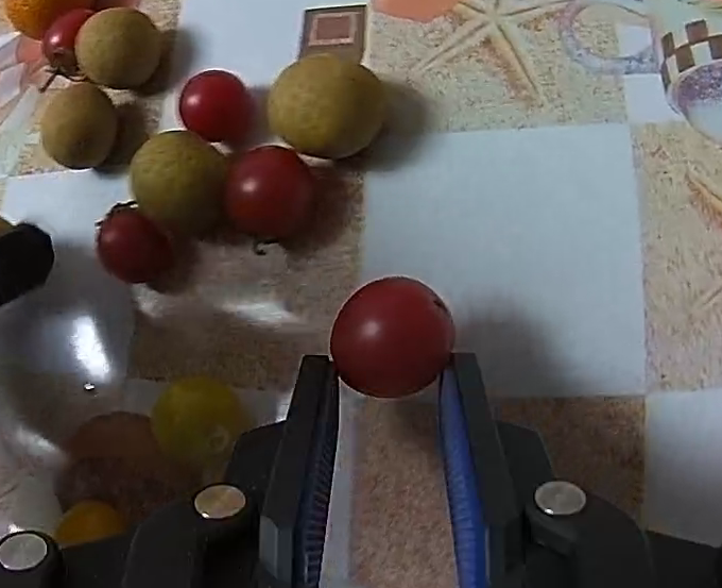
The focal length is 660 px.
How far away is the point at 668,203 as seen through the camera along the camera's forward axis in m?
0.137

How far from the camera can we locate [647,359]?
133 mm

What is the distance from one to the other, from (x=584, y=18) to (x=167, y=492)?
0.539 ft

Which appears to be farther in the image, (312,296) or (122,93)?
(122,93)

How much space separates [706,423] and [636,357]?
0.073 feet

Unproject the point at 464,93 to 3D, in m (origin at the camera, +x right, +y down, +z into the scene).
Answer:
(0.026, -0.050, 0.157)

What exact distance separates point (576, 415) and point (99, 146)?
147 millimetres

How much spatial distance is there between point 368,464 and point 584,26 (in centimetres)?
12.1

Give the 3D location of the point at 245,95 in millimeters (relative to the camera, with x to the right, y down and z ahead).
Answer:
(-31, -52, 165)

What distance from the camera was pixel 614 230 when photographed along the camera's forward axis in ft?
0.459

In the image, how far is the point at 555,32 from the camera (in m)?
0.152

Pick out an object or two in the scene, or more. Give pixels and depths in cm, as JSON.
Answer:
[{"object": "red cherry tomato", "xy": [393, 335], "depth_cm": 11.6}]

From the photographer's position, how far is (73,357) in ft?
0.586

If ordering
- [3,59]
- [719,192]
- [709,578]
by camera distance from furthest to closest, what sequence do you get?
[3,59] → [719,192] → [709,578]

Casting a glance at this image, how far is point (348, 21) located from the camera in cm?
17.1

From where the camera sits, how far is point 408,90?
0.162 m

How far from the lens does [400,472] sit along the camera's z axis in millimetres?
145

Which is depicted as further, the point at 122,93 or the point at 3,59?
the point at 3,59
